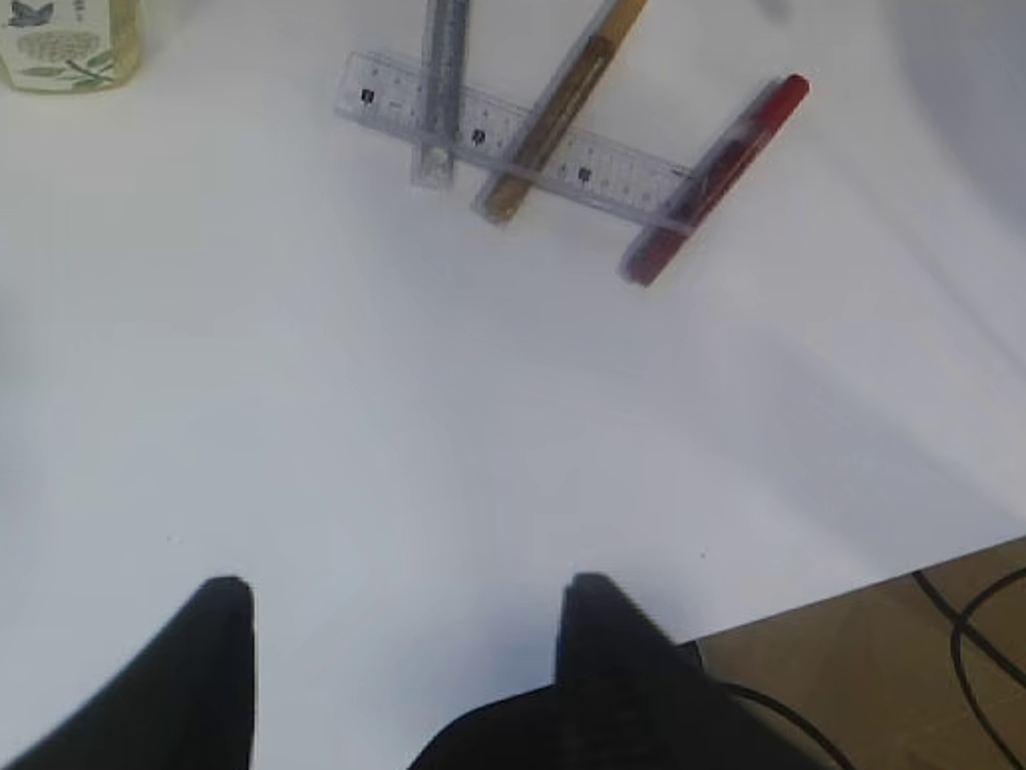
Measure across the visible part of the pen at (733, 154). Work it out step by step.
True span ≈ 12.8 cm
Opposite edges: (630, 280), (798, 76)
Span in the image = √((798 - 630)² + (280 - 76)²) = 264 px
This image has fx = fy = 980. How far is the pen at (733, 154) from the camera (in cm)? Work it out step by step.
Depth = focal length · true span / span in the image = 980 · 12.8 / 264 = 47.5 cm
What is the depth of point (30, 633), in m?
0.373
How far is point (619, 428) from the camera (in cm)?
43.3
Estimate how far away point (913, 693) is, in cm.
134.2
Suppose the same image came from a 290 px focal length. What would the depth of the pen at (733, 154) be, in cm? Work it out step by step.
Depth = focal length · true span / span in the image = 290 · 12.8 / 264 = 14.1 cm
